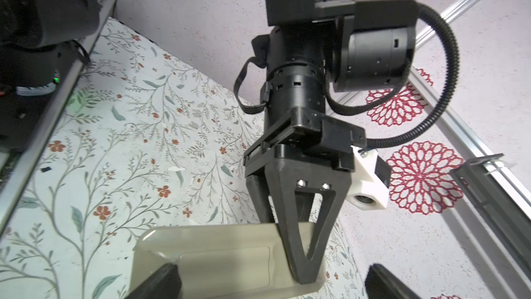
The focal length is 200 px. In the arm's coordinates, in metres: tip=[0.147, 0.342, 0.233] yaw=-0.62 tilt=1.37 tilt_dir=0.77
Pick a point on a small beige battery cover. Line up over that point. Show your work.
Small beige battery cover: pixel (229, 259)
Where the gripper would land: (229, 294)
Gap right in the image ≈ -0.007 m
Gap up in the image ≈ 0.015 m
Image right, in the arm's axes = (cos(yaw), sin(yaw)) = (cos(-0.62), sin(-0.62)) = (0.814, -0.581)
Image up, in the arm's axes = (-sin(yaw), cos(yaw)) = (0.581, 0.814)
Move = gap right × image right + gap up × image up = -0.007 × (0.814, -0.581) + 0.015 × (0.581, 0.814) = (0.003, 0.016) m
Target = tip + move = (0.147, 0.342) + (0.003, 0.016) = (0.150, 0.358) m
Distance to move = √(0.003² + 0.016²) = 0.016 m
Lined up before the move (within 0.02 m)? 0.016 < 0.02, so yes
